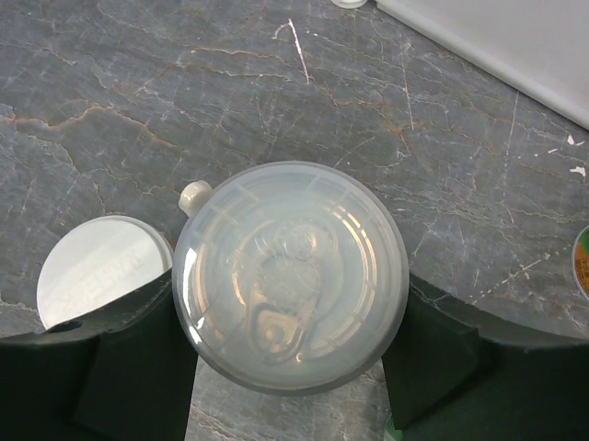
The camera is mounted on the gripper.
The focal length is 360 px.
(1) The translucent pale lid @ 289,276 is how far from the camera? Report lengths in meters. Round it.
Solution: 0.10 meters.
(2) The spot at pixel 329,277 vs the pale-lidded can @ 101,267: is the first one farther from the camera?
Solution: No.
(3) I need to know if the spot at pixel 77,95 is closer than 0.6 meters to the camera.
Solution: Yes.
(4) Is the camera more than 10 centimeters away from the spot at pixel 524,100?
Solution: Yes.
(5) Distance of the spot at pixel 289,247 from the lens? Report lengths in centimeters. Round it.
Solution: 10 centimeters.
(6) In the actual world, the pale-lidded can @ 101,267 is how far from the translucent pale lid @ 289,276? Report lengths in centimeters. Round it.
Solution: 12 centimeters.
